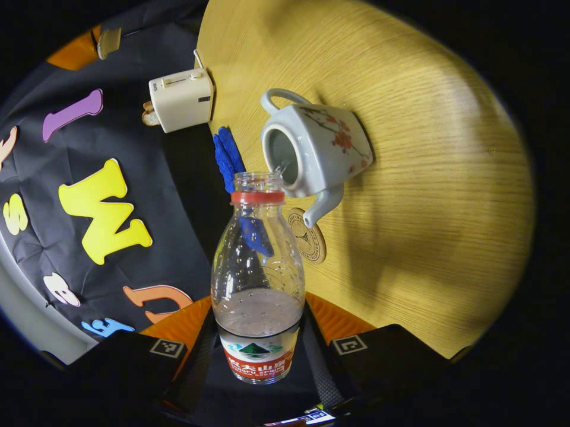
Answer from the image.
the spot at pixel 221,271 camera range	9.2 cm
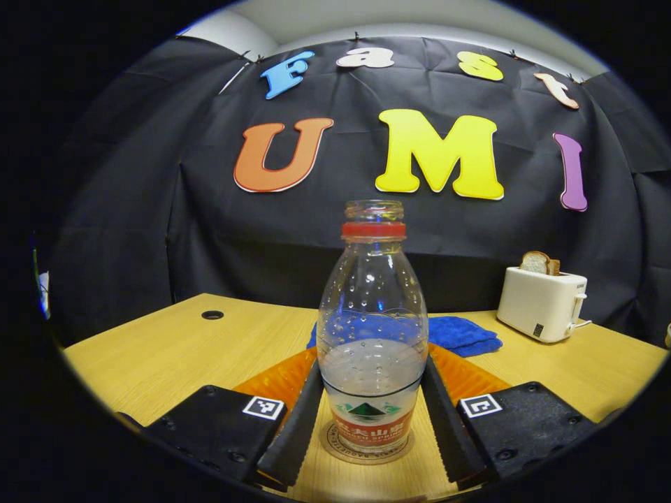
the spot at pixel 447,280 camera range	46.6 cm
